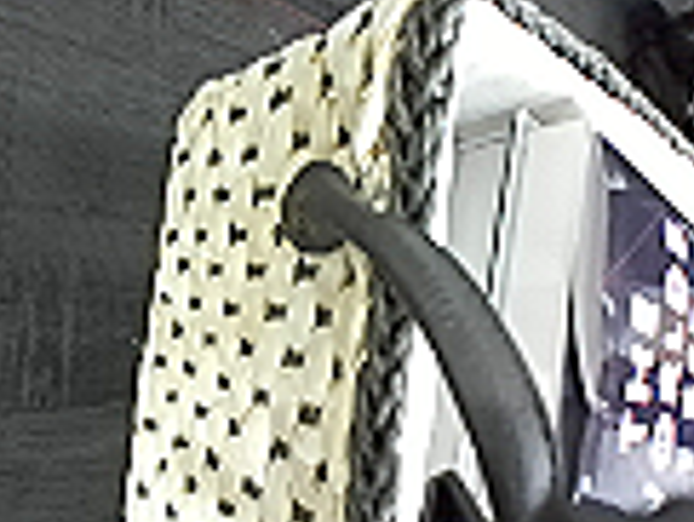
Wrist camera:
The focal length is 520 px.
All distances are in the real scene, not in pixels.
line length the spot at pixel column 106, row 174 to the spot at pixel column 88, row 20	18.0 cm
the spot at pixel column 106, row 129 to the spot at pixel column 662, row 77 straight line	176.7 cm
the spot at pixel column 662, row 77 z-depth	167.6 cm
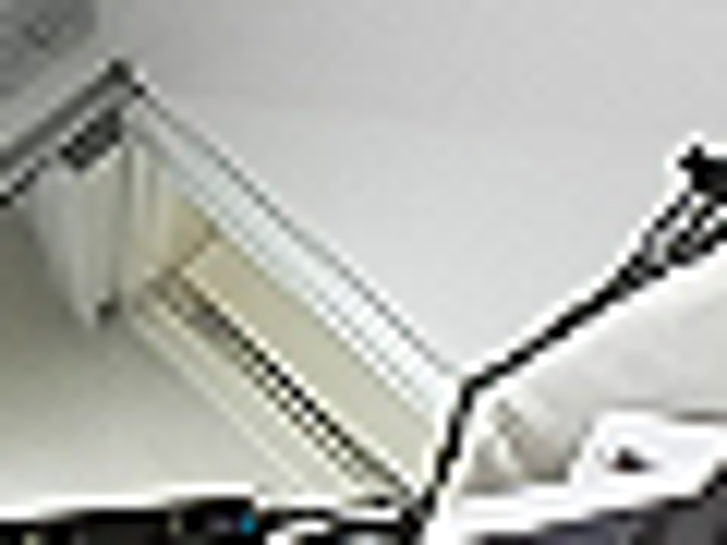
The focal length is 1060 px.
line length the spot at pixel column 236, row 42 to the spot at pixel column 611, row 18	62.9 cm
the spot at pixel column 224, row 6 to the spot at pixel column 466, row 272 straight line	46.2 cm
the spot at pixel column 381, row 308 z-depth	169.4 cm
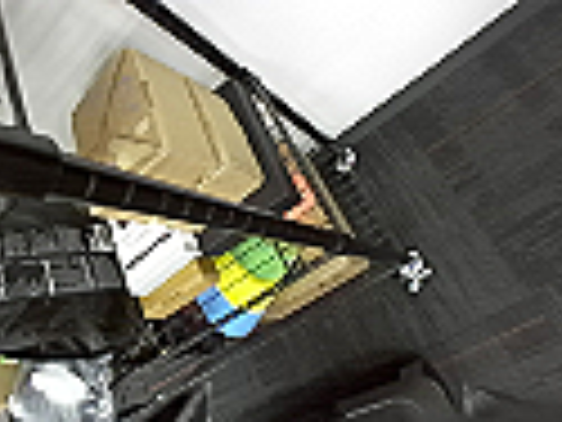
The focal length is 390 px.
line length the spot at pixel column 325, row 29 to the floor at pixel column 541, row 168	61.2 cm
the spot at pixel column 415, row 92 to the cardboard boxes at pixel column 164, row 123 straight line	83.1 cm
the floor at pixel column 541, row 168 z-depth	93.1 cm
